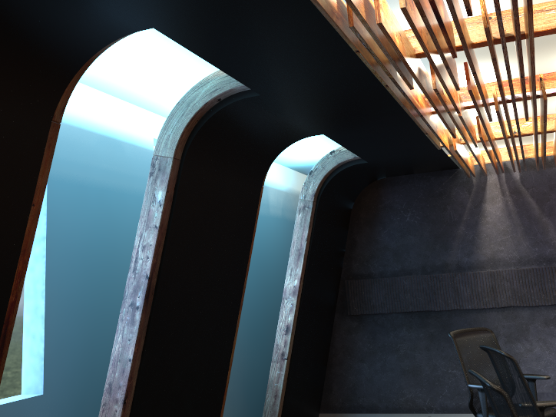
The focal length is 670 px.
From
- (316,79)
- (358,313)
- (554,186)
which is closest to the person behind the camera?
(316,79)

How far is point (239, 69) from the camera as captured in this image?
4.17m

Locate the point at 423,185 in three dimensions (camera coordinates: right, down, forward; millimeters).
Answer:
(1951, -317, 9148)

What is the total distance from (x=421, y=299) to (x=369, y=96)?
15.2ft

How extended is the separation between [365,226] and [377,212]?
0.25 m

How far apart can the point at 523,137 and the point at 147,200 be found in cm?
670

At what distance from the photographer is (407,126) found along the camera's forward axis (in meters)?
6.12

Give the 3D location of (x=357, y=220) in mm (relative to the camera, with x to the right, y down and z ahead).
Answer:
(1091, 157, 9428)

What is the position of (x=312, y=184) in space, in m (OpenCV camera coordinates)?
(0.40, -0.28, 7.96)

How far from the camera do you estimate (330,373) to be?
940 centimetres

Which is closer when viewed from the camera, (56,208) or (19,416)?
(19,416)

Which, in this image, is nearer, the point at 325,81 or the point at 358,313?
the point at 325,81

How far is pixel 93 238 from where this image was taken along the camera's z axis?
586 cm

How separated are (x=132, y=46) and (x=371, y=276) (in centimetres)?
532

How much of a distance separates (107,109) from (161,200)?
1756 mm

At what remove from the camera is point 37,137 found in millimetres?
3493

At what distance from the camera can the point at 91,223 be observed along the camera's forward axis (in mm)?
5849

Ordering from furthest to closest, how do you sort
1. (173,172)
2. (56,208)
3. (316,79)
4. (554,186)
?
(554,186), (56,208), (173,172), (316,79)

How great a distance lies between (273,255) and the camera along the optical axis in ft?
32.3

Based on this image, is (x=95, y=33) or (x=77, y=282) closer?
(x=95, y=33)

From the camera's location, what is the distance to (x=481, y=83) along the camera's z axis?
4.74 meters

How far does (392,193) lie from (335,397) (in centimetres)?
279

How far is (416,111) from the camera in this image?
5.14m
